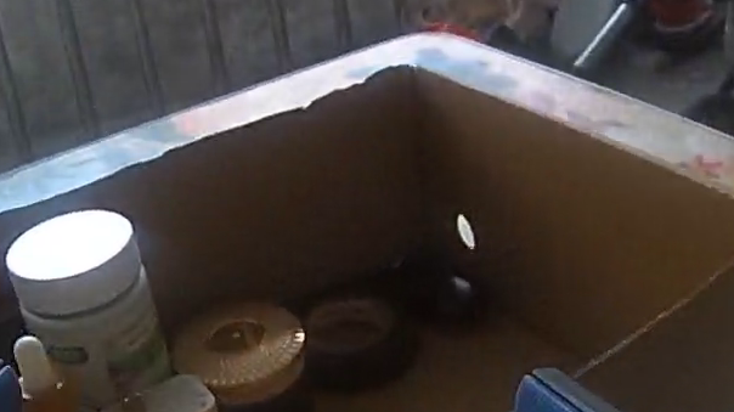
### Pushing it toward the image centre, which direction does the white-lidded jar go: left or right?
Right.

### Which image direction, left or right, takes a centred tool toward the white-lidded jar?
Left.

